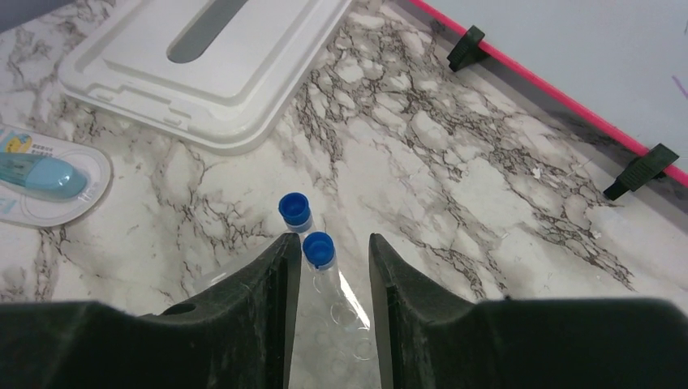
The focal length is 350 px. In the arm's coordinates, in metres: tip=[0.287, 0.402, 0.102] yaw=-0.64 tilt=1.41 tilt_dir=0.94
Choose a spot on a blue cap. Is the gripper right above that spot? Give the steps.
Blue cap: at (319, 245)
Where the gripper would land: (333, 241)
Offset right in the picture ~ -0.007 m
Offset up in the picture ~ -0.003 m
Picture right, in the arm's axes = (cos(yaw), sin(yaw)) = (cos(-0.64), sin(-0.64)) = (0.802, -0.597)
Picture up, in the arm's axes = (-sin(yaw), cos(yaw)) = (0.597, 0.802)
Move = offset right * picture right + offset up * picture up = -0.007 * (0.802, -0.597) + (-0.003) * (0.597, 0.802) = (-0.007, 0.002) m
Target = tip + move = (0.287, 0.402) + (-0.007, 0.002) = (0.280, 0.404) m
Length of the move = sqrt((-0.007)**2 + 0.002**2) = 0.007 m
Lined up (within 0.02 m)? 0.007 < 0.02, so yes
